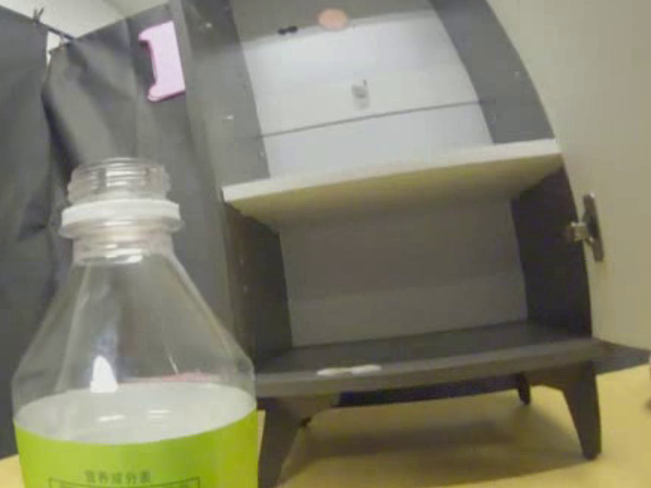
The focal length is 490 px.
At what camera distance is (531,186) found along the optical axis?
23.10 inches

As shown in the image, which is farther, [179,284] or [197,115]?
[197,115]

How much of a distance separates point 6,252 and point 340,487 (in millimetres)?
983

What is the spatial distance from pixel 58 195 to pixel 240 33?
28.44 inches

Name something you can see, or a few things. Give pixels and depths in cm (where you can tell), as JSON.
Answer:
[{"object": "dark cabinet", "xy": [377, 185], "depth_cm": 48.7}, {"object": "clear capless bottle", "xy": [134, 453]}]

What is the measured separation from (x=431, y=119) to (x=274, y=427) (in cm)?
57.1

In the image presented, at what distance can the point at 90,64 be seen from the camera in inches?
50.88

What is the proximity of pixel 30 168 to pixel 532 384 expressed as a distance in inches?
51.15

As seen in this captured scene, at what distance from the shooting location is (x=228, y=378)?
0.331 ft

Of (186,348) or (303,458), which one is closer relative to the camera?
(186,348)

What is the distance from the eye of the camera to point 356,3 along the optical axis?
0.80m

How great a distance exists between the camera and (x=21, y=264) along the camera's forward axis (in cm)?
97.7

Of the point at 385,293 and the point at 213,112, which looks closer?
the point at 213,112

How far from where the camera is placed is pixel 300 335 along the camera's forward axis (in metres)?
0.71

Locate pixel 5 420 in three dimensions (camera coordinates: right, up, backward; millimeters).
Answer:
(-686, -459, -815)

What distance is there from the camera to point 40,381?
0.08 meters

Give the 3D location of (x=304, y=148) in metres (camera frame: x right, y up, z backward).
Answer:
(-0.027, 0.175, -0.765)

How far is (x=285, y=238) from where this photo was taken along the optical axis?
720 mm
